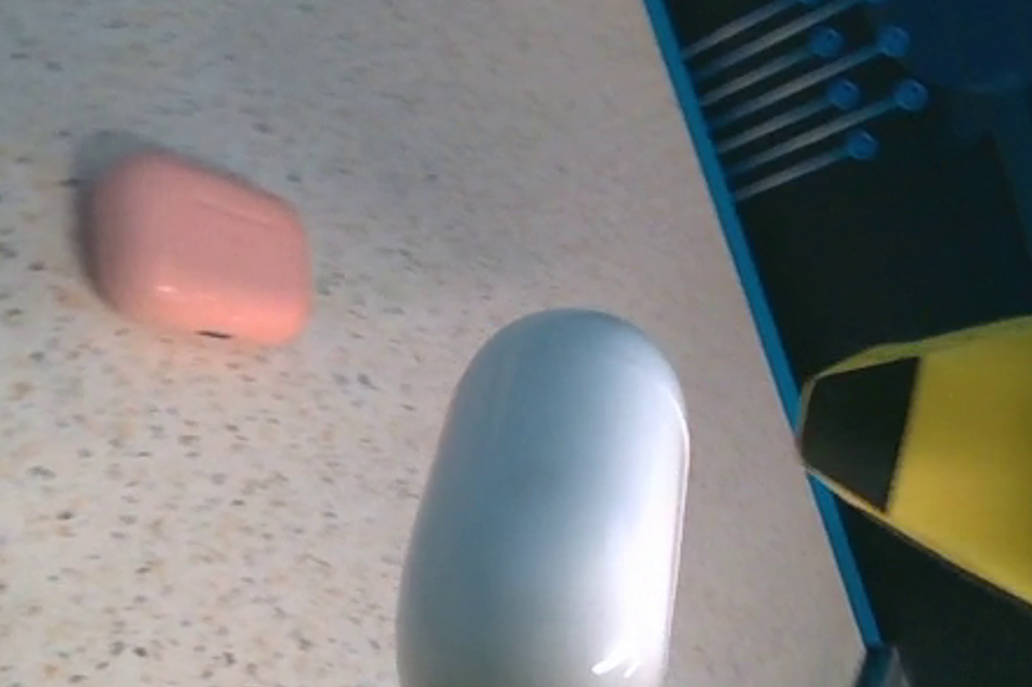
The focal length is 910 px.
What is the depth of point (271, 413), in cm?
25.7
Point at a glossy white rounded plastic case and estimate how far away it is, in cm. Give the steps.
Location: (543, 578)
Opposite edges: (399, 607), (668, 631)
Apparent size = √((668 - 399)² + (631 - 607)²) = 270 px
Real size ≈ 2.0 cm
Depth = focal length × real size / apparent size = 910 × 2.0 / 270 = 6.7 cm
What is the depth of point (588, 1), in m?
0.524
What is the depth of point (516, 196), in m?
0.400
